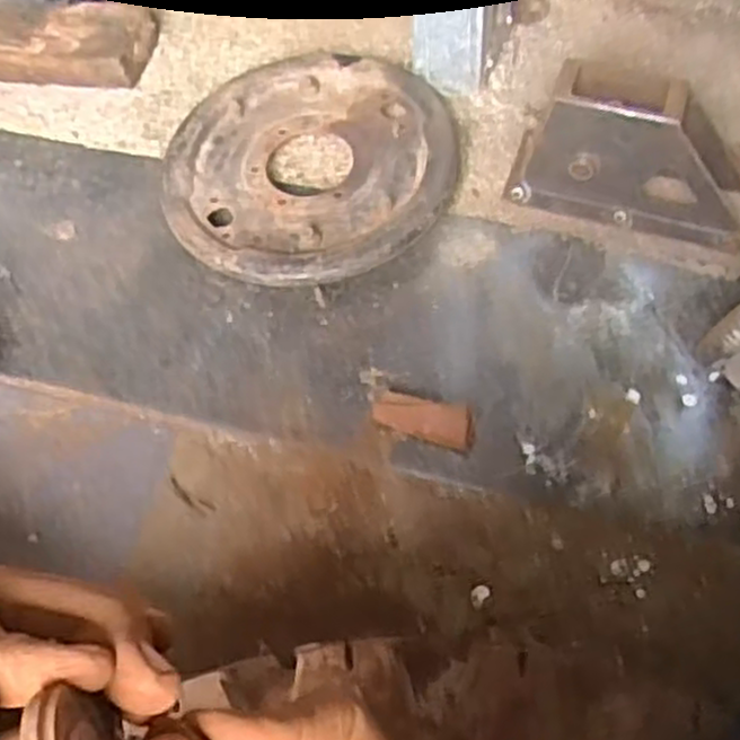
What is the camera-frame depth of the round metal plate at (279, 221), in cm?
91.1
